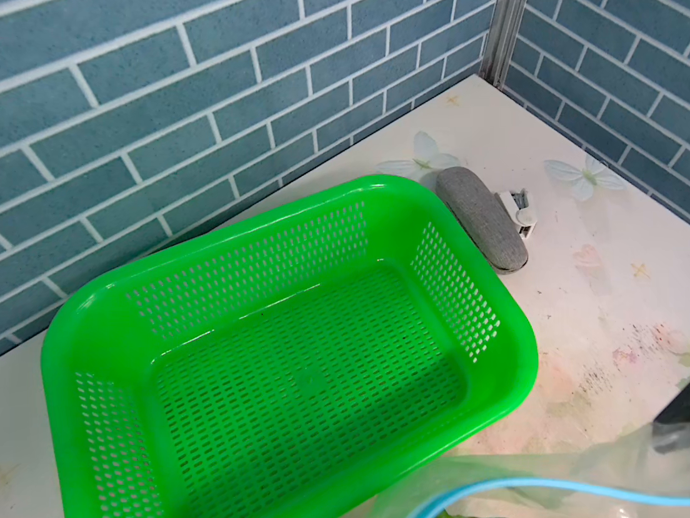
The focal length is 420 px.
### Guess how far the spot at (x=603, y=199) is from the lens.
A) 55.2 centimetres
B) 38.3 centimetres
A)

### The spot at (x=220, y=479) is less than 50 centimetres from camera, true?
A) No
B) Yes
B)

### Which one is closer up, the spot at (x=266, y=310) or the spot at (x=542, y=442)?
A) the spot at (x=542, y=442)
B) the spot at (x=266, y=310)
A)

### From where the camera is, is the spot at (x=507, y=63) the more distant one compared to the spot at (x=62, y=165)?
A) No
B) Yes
B)

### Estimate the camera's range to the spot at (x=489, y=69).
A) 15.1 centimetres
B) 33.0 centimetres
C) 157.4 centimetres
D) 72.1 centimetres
D)

